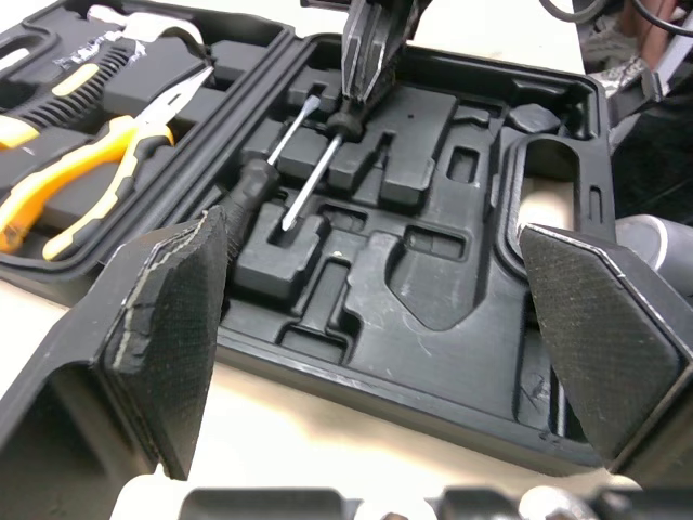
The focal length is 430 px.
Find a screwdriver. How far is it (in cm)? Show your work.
Location: (258, 181)
Opposite edges: (247, 164), (277, 181)
Span in pixels = √((277 - 247)² + (181 - 164)²) = 34 px
Actual span ≈ 1.6 cm
Depth = focal length × actual span / span in pixels = 430 × 1.6 / 34 = 20.2 cm
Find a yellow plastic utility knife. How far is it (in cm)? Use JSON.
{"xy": [128, 140], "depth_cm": 21.7}
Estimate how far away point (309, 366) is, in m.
0.143
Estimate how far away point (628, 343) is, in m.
0.066
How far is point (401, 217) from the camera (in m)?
0.210
